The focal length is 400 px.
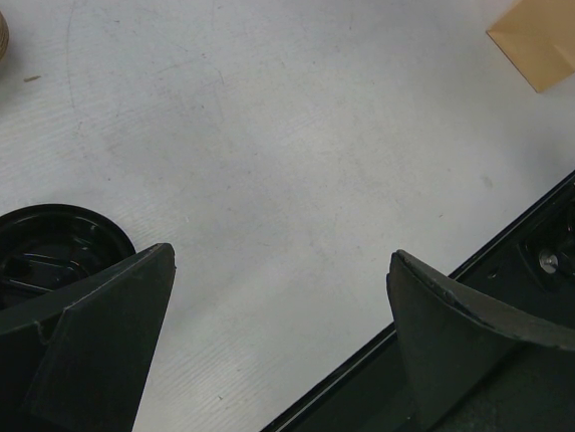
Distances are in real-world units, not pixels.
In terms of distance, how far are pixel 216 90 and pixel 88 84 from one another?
109mm

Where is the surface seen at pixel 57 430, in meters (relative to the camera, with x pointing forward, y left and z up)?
(0.081, 0.047, -0.044)

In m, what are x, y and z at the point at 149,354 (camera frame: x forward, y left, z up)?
(0.127, 0.045, -0.044)

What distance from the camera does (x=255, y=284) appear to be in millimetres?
349

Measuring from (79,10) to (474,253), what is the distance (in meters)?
0.462

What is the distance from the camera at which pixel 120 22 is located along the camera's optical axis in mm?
355

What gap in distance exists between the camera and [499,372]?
0.068 metres

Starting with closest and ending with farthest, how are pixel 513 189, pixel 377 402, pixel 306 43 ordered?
pixel 377 402
pixel 306 43
pixel 513 189

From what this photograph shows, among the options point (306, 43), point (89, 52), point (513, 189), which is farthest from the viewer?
point (513, 189)

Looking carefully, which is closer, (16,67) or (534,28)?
(16,67)

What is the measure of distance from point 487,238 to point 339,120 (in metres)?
0.218

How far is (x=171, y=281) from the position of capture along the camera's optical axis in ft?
0.496

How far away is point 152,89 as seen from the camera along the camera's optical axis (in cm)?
35.2

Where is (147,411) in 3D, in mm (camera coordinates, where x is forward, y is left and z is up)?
(302, 107, -149)

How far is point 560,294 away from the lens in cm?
46.8

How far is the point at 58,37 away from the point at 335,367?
377 millimetres

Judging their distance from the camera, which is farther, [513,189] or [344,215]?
[513,189]

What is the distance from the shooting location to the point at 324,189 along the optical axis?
390 millimetres

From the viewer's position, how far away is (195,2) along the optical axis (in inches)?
15.10

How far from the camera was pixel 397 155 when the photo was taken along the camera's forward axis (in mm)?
428

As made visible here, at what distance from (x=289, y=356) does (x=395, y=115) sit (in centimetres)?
27.9

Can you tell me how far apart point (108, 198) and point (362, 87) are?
28.2 cm
